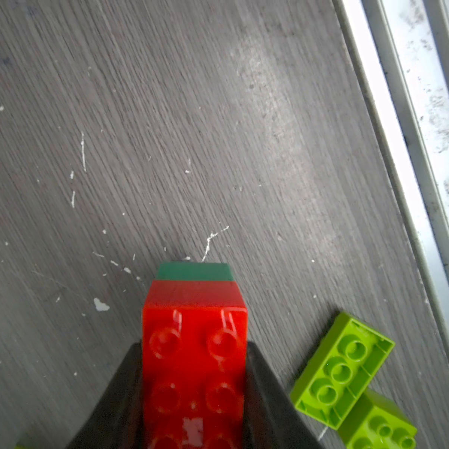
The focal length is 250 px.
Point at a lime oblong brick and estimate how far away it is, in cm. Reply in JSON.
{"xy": [350, 356], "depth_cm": 15.4}
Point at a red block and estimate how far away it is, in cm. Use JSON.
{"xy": [193, 314], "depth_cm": 7.0}
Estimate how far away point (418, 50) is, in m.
0.14
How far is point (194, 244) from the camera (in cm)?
15.4
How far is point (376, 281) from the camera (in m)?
0.16
